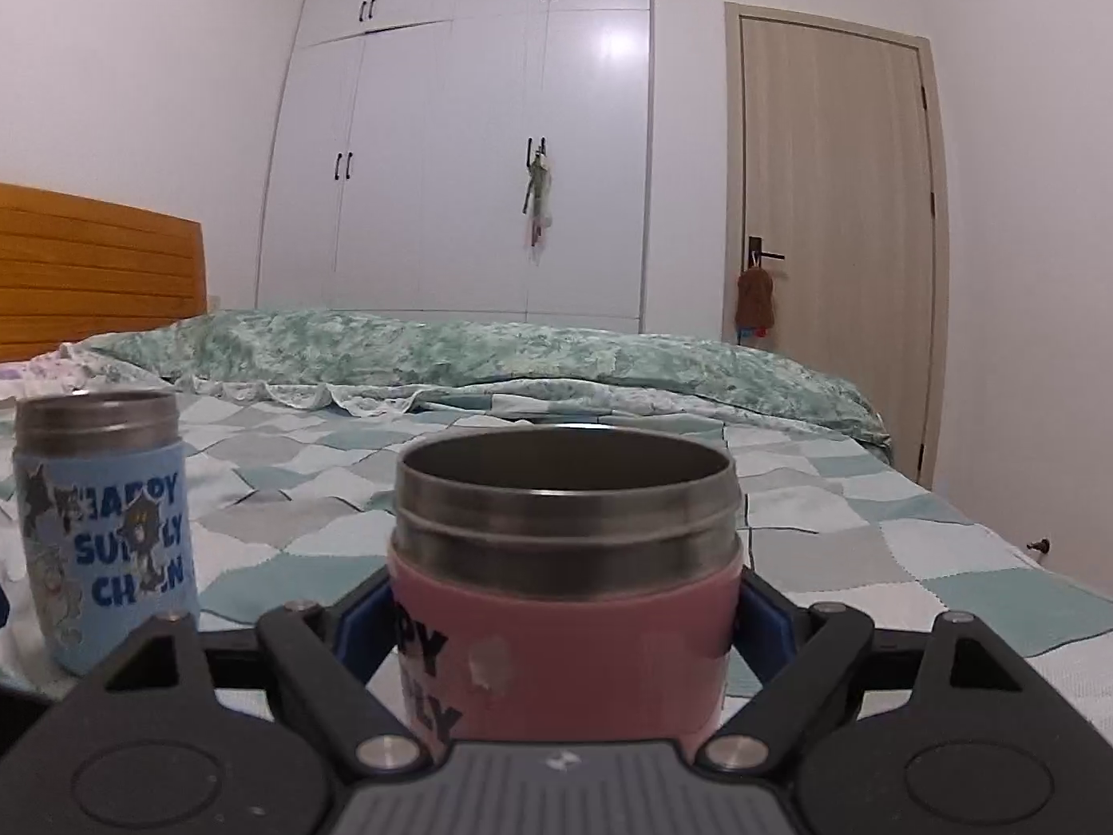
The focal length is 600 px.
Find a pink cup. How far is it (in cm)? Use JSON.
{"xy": [565, 569], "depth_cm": 9.4}
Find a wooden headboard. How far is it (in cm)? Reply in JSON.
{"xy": [135, 280], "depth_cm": 160.4}
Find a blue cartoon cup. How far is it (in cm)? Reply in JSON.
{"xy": [100, 465], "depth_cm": 16.6}
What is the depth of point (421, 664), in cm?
10.4
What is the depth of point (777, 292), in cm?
207.6
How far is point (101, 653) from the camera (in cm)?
16.8
